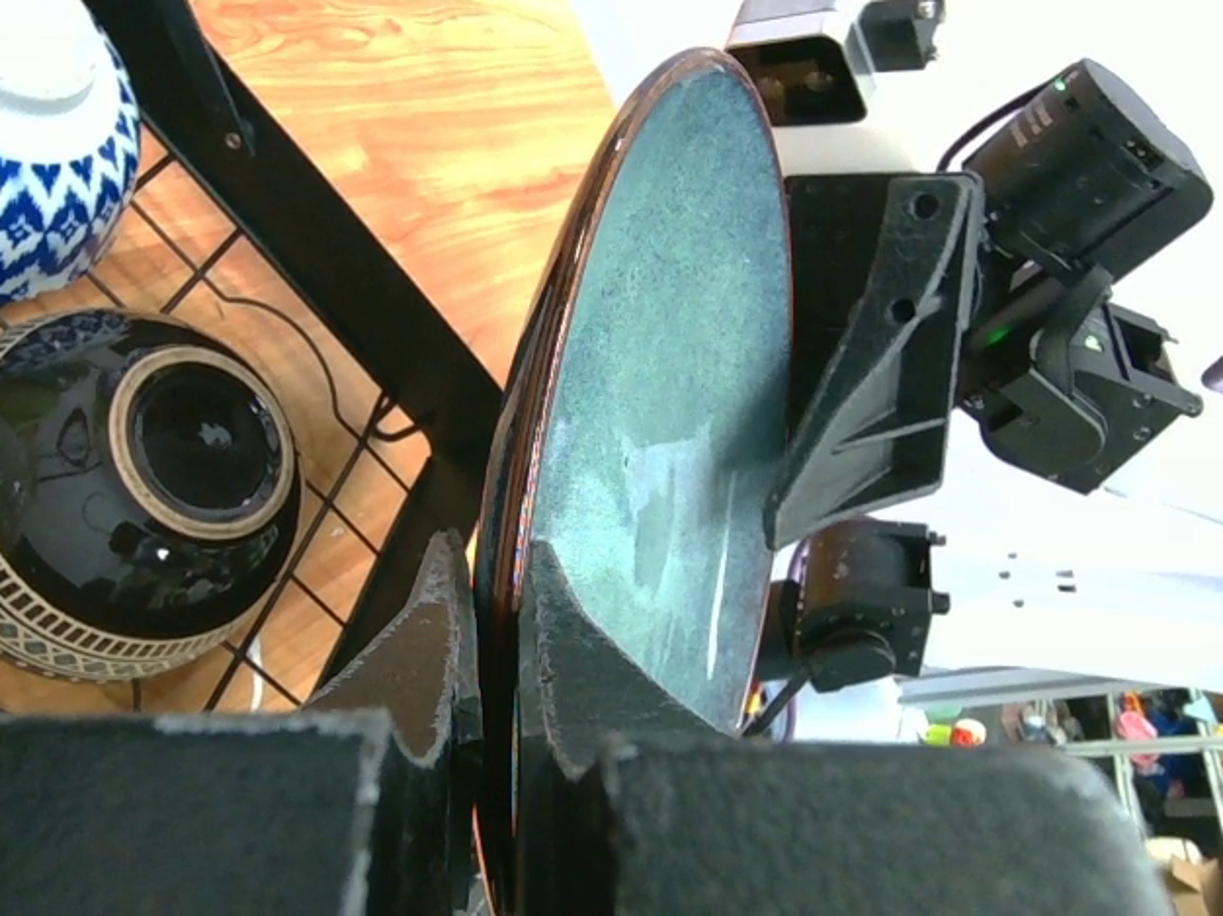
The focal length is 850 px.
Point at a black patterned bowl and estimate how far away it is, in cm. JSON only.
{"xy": [100, 438], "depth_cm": 20.4}
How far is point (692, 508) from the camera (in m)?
0.220
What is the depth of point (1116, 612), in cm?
44.1
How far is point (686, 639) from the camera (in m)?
0.229
